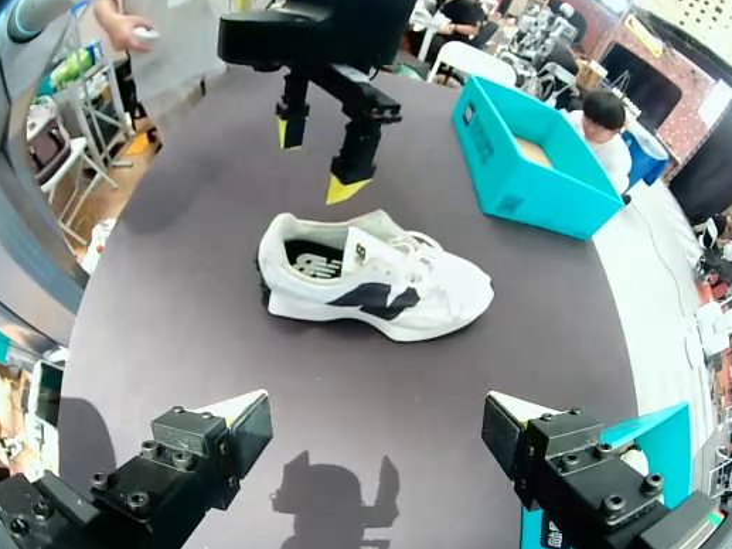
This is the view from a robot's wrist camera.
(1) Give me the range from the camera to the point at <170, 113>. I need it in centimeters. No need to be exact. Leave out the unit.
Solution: 69
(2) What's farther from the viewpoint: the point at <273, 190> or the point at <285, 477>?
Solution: point at <273, 190>
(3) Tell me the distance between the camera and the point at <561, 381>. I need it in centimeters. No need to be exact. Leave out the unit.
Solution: 37
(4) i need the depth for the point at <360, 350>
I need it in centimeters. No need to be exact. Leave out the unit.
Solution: 35
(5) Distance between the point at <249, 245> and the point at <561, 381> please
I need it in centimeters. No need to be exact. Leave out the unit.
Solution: 51
